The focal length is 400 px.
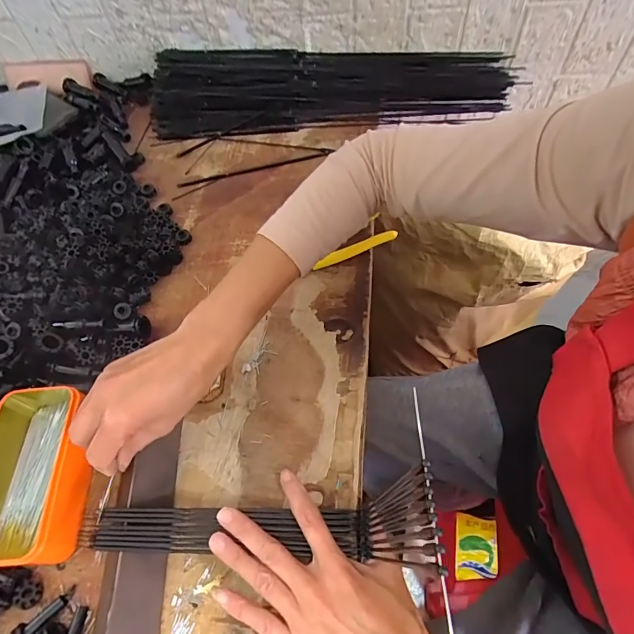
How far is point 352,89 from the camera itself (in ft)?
1.95

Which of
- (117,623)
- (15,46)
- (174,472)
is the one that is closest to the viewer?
(117,623)

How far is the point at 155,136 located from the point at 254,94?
162 mm

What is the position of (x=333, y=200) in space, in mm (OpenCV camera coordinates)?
(14, -102, 359)

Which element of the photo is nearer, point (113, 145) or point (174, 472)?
point (174, 472)

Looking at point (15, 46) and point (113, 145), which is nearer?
point (113, 145)

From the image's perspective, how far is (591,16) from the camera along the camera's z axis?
0.58 meters

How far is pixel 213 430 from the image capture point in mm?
385

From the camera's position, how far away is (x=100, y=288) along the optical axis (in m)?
0.44

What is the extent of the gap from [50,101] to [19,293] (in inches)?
14.26

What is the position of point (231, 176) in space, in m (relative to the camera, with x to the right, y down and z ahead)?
(-0.117, -0.190, 0.553)

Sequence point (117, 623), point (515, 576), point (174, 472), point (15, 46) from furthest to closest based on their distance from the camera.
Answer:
point (15, 46), point (515, 576), point (174, 472), point (117, 623)

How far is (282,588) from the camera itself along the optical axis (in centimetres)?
28.7

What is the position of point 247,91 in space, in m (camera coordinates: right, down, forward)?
(-0.100, -0.323, 0.590)

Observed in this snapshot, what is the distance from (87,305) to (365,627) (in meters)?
0.39

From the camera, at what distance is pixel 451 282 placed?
2.139 feet

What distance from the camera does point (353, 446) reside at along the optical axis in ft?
1.20

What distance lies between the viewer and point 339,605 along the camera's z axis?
0.916ft

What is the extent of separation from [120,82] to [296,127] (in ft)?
1.05

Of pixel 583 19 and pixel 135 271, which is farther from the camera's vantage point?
pixel 583 19

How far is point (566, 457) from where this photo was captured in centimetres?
27.0

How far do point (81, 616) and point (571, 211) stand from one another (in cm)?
45.7

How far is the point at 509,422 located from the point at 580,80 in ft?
1.77
